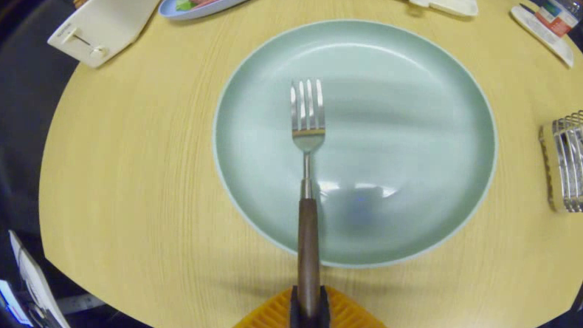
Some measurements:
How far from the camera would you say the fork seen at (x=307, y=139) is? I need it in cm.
About 17.1 centimetres from the camera.
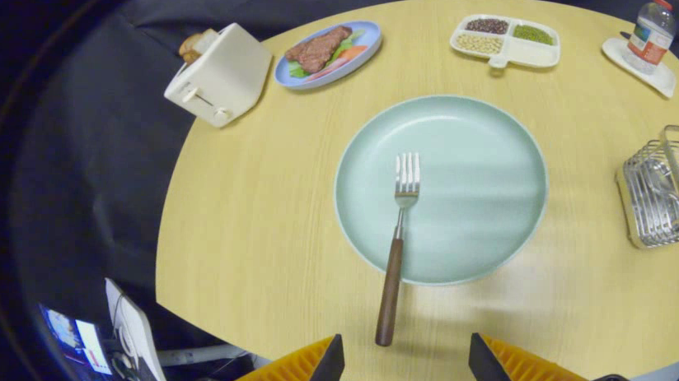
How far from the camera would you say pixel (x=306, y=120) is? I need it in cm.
About 38.9 centimetres from the camera.
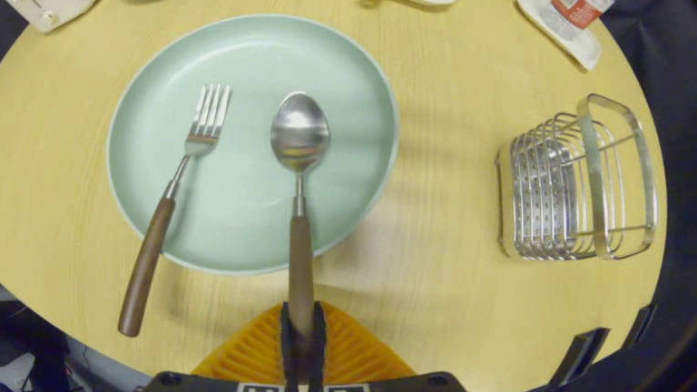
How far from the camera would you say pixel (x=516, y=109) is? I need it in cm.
About 22.6 centimetres from the camera.
